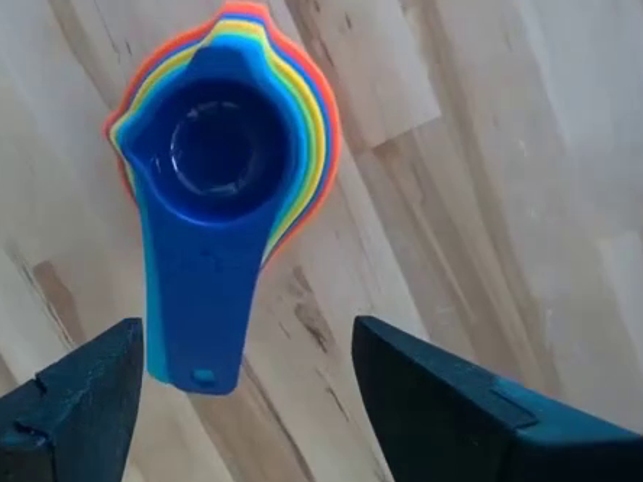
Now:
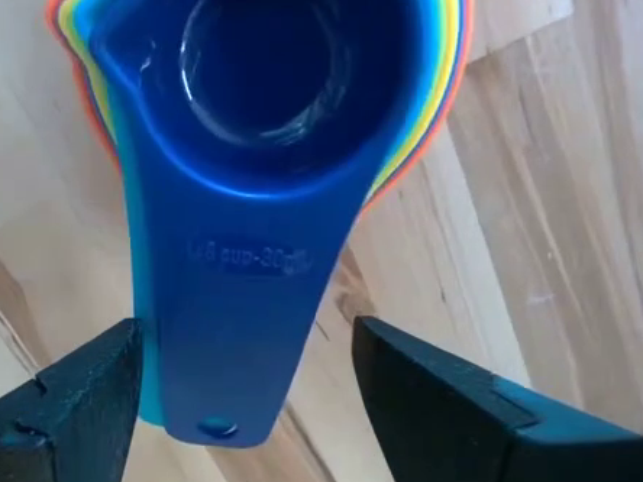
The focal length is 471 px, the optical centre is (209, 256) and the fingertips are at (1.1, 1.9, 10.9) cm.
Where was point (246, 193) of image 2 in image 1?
[209, 223]
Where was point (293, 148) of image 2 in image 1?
[233, 197]
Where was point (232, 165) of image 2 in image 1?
[201, 209]
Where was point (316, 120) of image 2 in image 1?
[245, 182]
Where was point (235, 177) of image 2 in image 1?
[203, 215]
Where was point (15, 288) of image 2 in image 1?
[67, 297]
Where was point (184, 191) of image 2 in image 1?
[175, 224]
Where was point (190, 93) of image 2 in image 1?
[177, 168]
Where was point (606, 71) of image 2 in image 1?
[469, 153]
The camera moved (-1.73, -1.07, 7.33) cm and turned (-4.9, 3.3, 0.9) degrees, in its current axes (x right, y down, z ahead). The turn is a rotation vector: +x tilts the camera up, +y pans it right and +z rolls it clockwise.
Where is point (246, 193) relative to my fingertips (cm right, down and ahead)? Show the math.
Same point in image 1: (209, 223)
Lens distortion: small
With the camera's turn undone = (209, 223) rotated by (4.9, -3.3, -0.9) degrees = (181, 182)
Parallax in x = 181 − 246 = -65 px
Pixels from centre = 181 − 209 = -28 px
Depth = (focal length × move right − pixels from centre × move ahead) ÷ parallax = (471 × (-1.73) − (-28) × 7.33) ÷ (-65) = (-814.83 − (-205.24)) ÷ (-65) = -609.59 ÷ (-65) = 9.4 cm
Right of the camera = (x − centre x) × depth ÷ focal length = (246 − 209) × 9.4 ÷ 471 = 0.7 cm
Down from the camera = (y − centre y) × depth ÷ focal length = (193 − 256) × 9.4 ÷ 471 = -1.3 cm
Offset = (right, down, depth) − fingertips = (0.7, -1.3, 9.4) − (1.1, 1.9, 10.9) = (-0.4, -3.2, -1.5) cm
Between the fingers? no
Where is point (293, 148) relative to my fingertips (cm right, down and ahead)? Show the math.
Same point in image 1: (233, 197)
Lens distortion: small
With the camera's turn undone = (233, 197) rotated by (4.9, -3.3, -0.9) degrees = (205, 155)
Parallax in x = 205 − 293 = -88 px
Pixels from centre = 205 − 209 = -4 px
Depth = (focal length × move right − pixels from centre × move ahead) ÷ parallax = (471 × (-1.73) − (-4) × 7.33) ÷ (-88) = (-814.83 − (-29.32)) ÷ (-88) = -785.51 ÷ (-88) = 8.9 cm
Right of the camera = (x − centre x) × depth ÷ focal length = (293 − 209) × 8.9 ÷ 471 = 1.6 cm
Down from the camera = (y − centre y) × depth ÷ focal length = (148 − 256) × 8.9 ÷ 471 = -2.0 cm
Offset = (right, down, depth) − fingertips = (1.6, -2.0, 8.9) − (1.1, 1.9, 10.9) = (0.5, -3.9, -2.0) cm
Between the fingers? no
